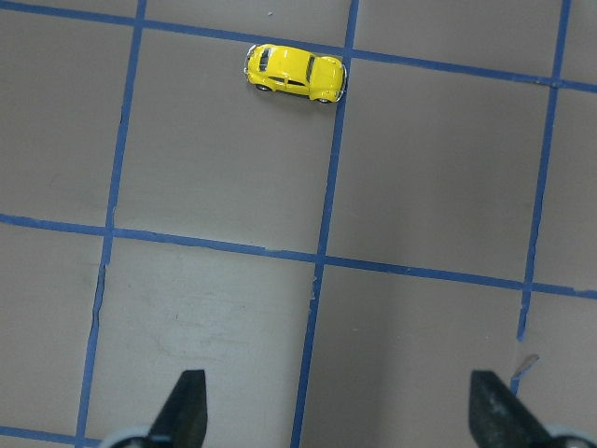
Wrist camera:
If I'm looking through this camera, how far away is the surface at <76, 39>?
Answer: roughly 488mm
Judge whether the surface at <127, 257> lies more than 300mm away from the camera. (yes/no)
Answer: yes
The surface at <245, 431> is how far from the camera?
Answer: roughly 491mm
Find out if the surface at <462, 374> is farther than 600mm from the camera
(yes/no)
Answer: no
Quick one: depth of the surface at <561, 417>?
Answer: roughly 501mm
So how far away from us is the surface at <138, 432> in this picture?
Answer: roughly 484mm
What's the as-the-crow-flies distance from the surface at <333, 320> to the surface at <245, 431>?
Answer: roughly 160mm
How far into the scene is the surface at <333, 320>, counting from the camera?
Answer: roughly 494mm
